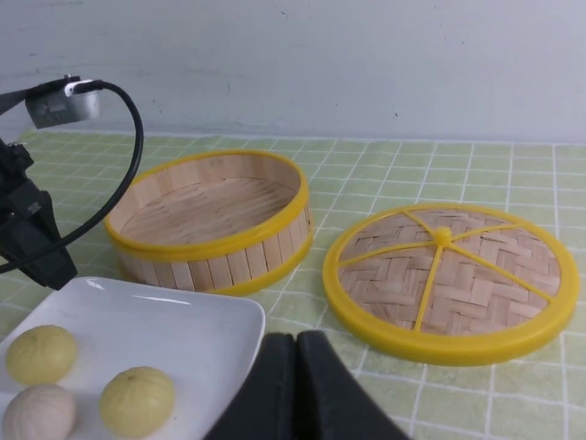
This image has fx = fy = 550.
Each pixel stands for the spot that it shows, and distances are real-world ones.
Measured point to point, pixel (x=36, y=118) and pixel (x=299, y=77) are 48.8 centimeters apart.
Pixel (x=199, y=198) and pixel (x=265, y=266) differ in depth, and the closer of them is pixel (x=265, y=266).
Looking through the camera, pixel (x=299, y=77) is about 82.6 centimeters away.
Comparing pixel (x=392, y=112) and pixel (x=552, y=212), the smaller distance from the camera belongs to pixel (x=552, y=212).
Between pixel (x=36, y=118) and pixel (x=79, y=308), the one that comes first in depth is pixel (x=36, y=118).
